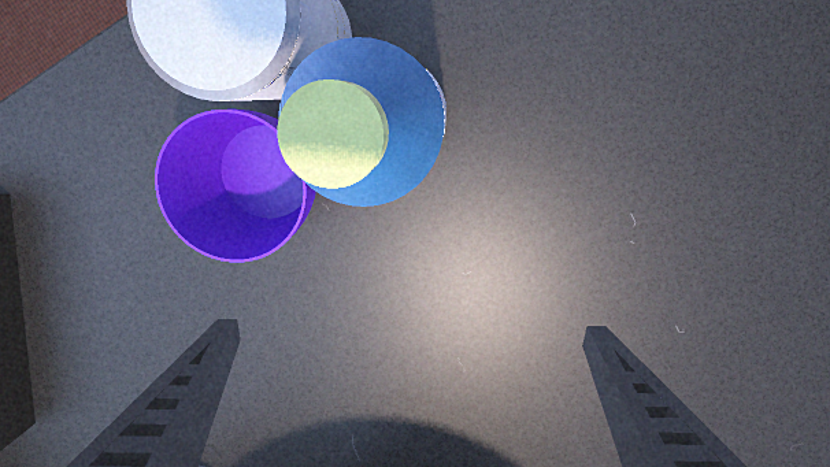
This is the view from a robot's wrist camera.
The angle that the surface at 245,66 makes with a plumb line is 90 deg.
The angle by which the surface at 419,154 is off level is 63 deg.
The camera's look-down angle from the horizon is 76 deg.
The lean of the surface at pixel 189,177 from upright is 9 deg.
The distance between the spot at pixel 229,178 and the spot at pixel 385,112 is 0.20 meters.
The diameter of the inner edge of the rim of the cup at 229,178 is 0.07 meters.
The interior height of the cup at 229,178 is 0.06 meters.
